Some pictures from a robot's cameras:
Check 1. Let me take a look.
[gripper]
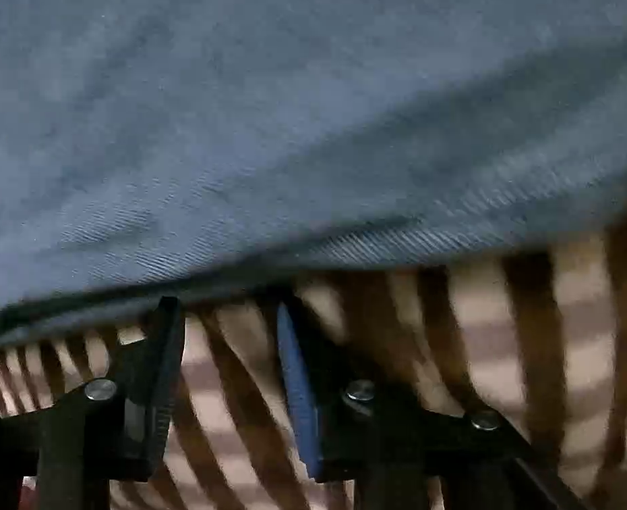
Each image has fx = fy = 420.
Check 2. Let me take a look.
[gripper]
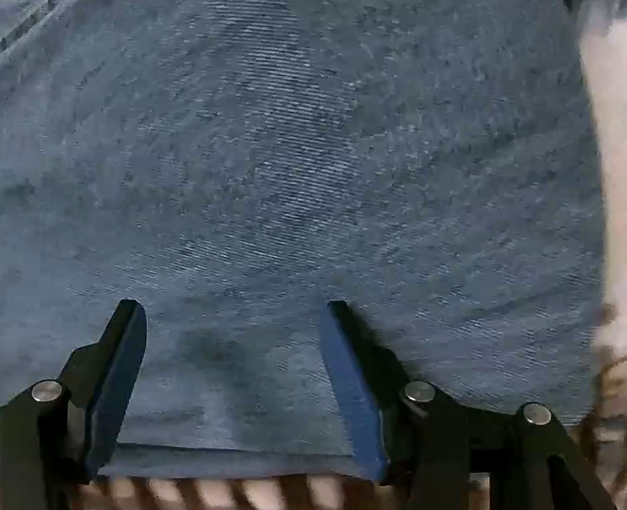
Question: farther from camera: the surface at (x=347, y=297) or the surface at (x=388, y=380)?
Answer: The surface at (x=347, y=297).

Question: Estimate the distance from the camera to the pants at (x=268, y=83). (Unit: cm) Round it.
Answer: 10 centimeters.

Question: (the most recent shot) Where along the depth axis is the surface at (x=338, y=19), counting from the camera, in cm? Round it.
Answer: 9 centimeters.

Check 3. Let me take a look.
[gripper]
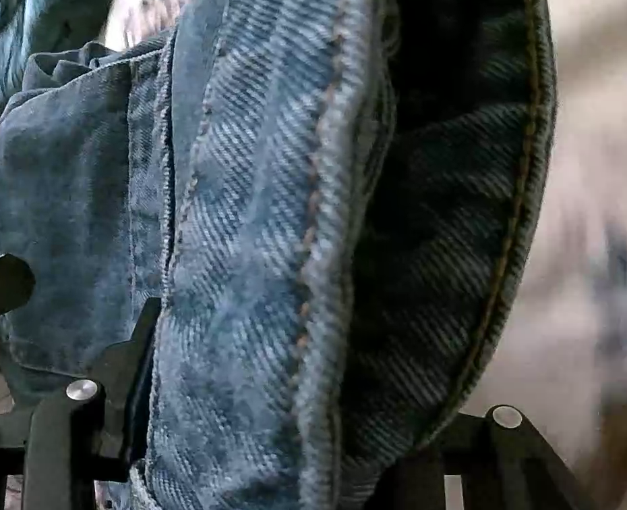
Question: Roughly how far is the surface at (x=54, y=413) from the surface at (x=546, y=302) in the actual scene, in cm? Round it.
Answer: 15 centimeters.

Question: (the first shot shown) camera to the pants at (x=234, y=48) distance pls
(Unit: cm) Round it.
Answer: 7 centimeters.

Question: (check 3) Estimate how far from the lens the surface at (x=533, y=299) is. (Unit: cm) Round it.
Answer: 13 centimeters.

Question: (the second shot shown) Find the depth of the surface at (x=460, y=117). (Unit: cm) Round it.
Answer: 9 centimeters.

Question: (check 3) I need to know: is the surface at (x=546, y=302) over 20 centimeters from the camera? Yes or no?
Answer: No.

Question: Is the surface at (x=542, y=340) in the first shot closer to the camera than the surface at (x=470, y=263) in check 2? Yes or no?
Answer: Yes.

